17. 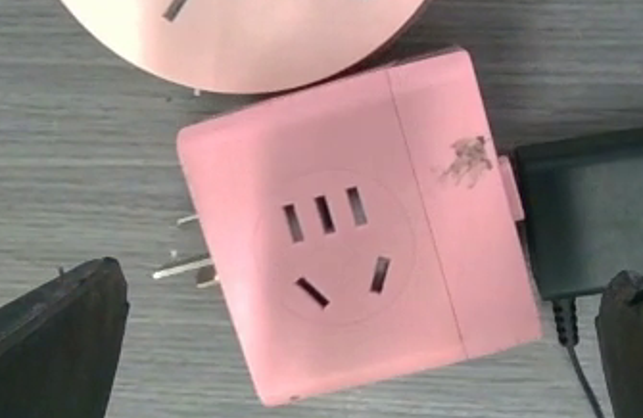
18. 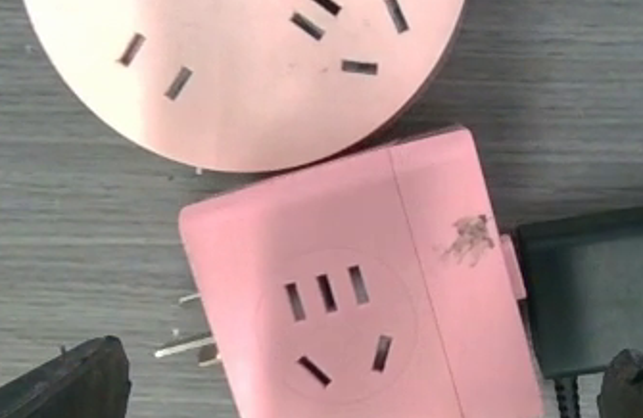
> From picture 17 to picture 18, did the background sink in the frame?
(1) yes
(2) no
1
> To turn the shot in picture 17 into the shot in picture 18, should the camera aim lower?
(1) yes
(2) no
2
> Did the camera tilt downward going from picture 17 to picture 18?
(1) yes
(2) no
2
